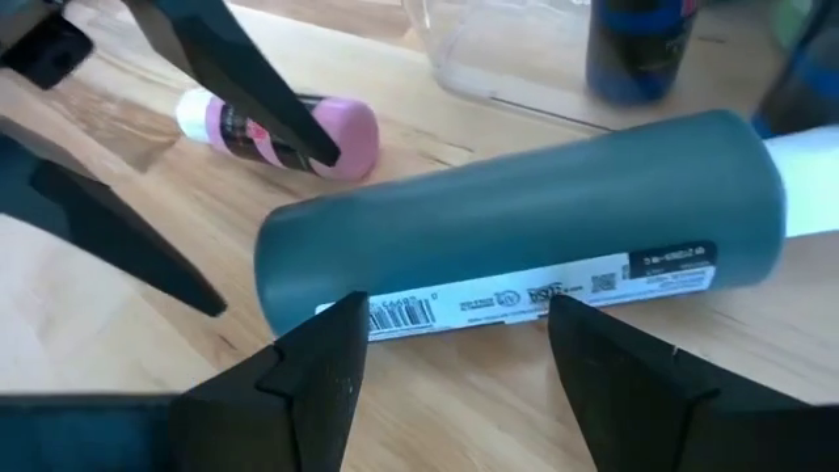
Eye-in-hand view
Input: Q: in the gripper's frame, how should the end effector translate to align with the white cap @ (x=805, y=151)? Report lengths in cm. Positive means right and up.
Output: [8.6, 3.9]
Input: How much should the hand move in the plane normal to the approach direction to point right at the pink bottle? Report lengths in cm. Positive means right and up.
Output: [-10.3, 3.6]
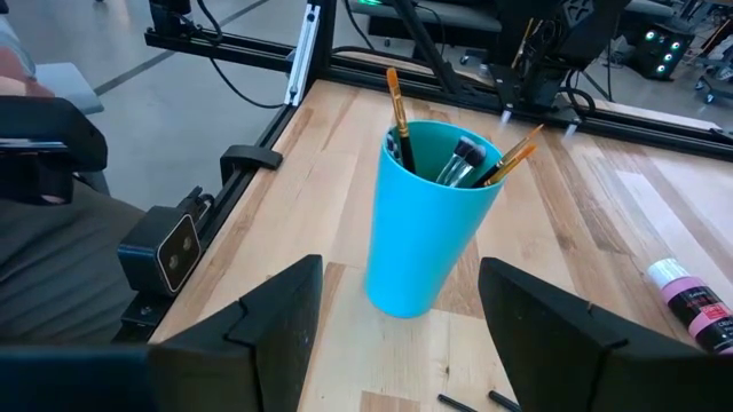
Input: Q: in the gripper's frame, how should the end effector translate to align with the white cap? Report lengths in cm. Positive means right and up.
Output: [26.0, -11.5]
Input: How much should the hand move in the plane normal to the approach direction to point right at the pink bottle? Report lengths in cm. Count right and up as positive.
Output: [25.9, -12.7]
